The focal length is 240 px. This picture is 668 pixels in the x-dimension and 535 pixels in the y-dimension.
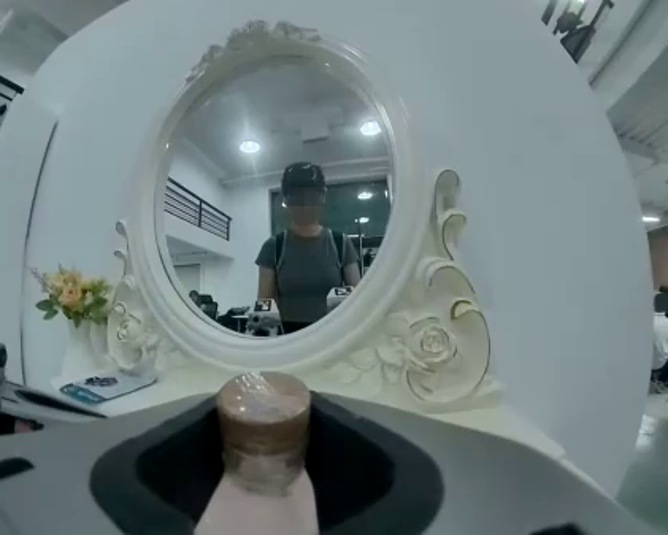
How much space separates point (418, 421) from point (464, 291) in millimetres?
268

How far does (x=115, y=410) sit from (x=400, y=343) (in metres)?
0.399

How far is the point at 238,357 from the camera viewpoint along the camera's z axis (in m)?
0.309

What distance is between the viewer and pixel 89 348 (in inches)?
12.83

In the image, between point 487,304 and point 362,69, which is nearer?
point 487,304

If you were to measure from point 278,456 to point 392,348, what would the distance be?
0.248m

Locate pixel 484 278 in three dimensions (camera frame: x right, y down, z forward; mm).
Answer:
(202, 13, 313)

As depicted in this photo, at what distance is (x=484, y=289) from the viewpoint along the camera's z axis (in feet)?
1.018

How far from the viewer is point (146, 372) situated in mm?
323

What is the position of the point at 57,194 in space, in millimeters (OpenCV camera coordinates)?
(-793, -241, 396)

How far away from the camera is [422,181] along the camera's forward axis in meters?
0.323

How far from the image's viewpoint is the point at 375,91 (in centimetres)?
35.1

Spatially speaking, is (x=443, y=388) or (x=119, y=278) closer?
(x=443, y=388)

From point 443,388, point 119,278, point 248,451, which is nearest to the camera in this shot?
point 248,451

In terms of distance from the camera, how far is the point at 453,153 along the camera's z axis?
1.110 feet

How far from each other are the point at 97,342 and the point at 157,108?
557 mm

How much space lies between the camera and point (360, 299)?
31.0 cm

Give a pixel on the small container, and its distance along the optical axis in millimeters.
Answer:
(264, 431), 76 millimeters
